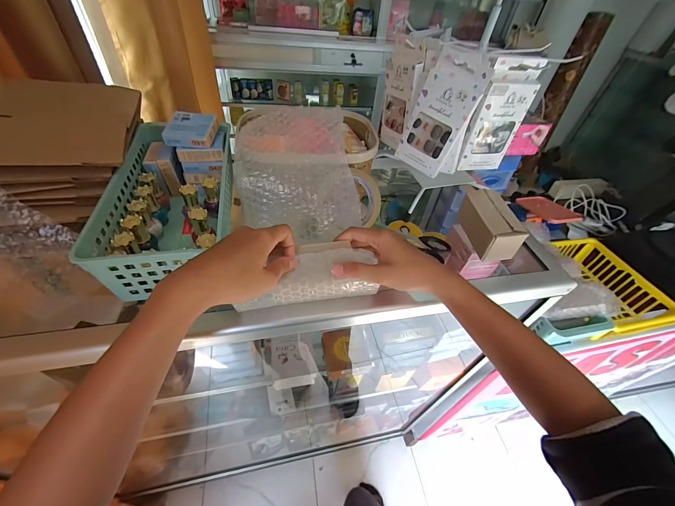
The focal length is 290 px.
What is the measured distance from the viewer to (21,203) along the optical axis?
33.4 centimetres

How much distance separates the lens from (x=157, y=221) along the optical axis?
15.59 inches

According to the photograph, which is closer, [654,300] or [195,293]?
[195,293]

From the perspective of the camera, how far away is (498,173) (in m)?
0.694

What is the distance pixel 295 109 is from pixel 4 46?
0.569m

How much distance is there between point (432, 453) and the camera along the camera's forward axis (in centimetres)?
113.8

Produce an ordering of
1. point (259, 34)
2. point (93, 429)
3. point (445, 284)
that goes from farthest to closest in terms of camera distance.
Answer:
point (259, 34) → point (445, 284) → point (93, 429)

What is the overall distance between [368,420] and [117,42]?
138.0 centimetres

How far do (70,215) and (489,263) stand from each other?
0.643m

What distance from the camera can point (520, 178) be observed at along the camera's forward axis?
2.210 meters

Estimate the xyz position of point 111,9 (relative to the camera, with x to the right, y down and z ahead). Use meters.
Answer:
(-0.576, -0.621, 0.742)

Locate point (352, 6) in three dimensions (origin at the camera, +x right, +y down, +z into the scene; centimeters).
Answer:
(8.3, -135.5, 159.8)

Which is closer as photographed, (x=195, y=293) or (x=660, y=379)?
(x=195, y=293)

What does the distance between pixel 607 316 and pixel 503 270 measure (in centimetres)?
20.0

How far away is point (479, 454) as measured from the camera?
110.6cm

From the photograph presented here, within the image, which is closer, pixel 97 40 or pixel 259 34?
pixel 97 40

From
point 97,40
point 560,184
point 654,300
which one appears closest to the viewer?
point 654,300

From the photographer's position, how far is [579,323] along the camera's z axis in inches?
23.47

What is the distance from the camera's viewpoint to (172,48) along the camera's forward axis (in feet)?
3.143

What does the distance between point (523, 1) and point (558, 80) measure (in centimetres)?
55.4

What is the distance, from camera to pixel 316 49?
1516 mm

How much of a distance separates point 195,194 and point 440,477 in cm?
129.2

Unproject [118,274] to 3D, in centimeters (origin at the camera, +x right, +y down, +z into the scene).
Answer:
(-22.8, 2.3, 30.4)
